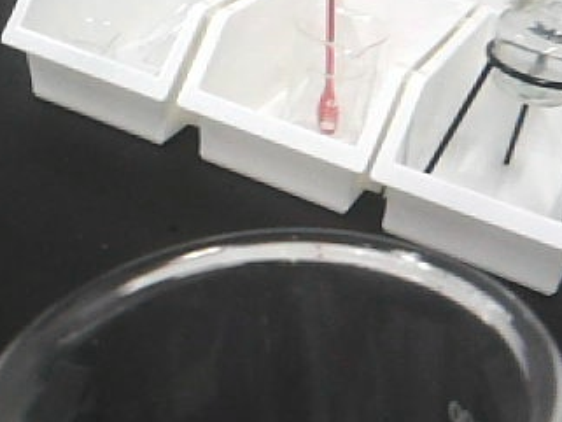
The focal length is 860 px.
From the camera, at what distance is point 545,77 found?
0.578m

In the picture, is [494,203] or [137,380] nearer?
[137,380]

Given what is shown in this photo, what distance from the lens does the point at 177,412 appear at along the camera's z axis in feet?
0.392

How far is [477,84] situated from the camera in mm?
613

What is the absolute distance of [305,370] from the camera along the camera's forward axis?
0.123 meters

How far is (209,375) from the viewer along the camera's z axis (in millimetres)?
120

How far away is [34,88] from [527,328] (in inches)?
26.04

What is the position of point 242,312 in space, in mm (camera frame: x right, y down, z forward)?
(-5, 14, 120)

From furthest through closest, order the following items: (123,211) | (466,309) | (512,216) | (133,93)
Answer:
(133,93), (123,211), (512,216), (466,309)

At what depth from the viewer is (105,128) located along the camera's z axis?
0.694 metres

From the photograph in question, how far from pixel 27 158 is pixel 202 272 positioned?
0.556m

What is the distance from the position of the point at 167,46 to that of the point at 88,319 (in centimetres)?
71.2

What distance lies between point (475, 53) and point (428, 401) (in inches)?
24.29

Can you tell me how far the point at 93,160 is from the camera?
65.4cm

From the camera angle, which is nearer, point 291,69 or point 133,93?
point 133,93

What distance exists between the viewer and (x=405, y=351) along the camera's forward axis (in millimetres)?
118

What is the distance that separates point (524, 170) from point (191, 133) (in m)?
0.278

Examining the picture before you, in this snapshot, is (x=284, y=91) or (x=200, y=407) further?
(x=284, y=91)

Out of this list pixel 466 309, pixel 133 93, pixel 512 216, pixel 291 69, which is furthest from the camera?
pixel 291 69

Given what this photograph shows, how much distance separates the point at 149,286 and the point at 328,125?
61.1 centimetres

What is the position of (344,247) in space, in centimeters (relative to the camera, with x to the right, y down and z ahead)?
(0.9, 0.5, 12.2)

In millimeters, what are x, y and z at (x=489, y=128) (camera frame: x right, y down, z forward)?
(172, -68, 714)

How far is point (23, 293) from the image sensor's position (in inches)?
20.60
